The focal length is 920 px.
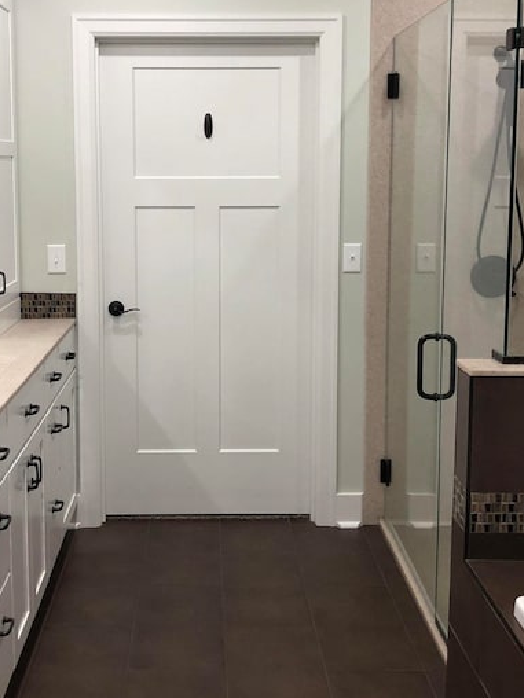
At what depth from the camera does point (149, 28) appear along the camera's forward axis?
358cm

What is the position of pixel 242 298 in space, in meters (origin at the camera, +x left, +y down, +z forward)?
(0.08, -0.21, 3.91)

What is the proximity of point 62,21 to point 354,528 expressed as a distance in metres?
2.41

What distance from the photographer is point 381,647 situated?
3027 millimetres

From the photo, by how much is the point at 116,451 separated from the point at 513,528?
202cm

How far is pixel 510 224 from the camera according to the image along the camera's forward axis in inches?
95.9

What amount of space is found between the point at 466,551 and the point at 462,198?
1002 millimetres

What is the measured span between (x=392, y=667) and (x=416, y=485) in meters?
0.69

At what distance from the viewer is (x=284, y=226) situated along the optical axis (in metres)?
3.86

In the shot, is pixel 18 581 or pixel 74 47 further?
pixel 74 47

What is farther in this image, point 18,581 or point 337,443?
point 337,443

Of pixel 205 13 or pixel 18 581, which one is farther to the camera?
pixel 205 13

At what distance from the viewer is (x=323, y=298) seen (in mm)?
3826

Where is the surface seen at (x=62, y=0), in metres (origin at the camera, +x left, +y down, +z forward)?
(0.79, -1.38, 3.54)

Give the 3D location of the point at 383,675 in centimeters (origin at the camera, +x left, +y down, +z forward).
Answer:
(-36, 98, 287)

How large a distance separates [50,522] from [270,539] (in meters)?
1.00

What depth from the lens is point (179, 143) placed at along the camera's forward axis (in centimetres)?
377

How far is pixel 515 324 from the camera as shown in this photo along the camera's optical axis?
2.41 metres

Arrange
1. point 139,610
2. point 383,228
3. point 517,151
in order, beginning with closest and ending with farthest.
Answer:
point 517,151
point 139,610
point 383,228

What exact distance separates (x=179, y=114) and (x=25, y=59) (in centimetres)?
66

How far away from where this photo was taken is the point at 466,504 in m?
2.41

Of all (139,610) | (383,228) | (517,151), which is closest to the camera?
(517,151)

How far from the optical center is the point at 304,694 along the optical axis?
2.76m
